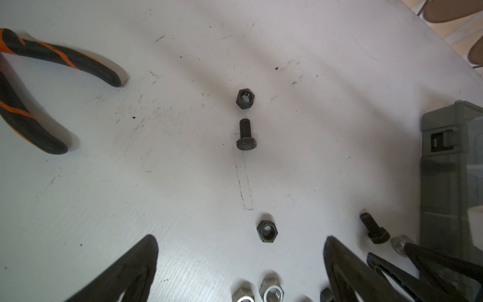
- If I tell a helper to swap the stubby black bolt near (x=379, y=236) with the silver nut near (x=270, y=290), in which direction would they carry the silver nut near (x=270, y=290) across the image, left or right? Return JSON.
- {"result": "right"}
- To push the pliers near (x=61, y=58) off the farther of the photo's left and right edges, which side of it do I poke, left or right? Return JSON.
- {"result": "left"}
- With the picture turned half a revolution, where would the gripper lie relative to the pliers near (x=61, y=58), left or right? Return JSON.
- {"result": "left"}
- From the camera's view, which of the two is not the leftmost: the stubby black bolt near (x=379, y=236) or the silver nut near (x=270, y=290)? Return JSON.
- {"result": "the stubby black bolt"}
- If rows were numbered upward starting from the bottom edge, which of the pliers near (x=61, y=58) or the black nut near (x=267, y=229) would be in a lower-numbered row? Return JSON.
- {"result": "the black nut"}
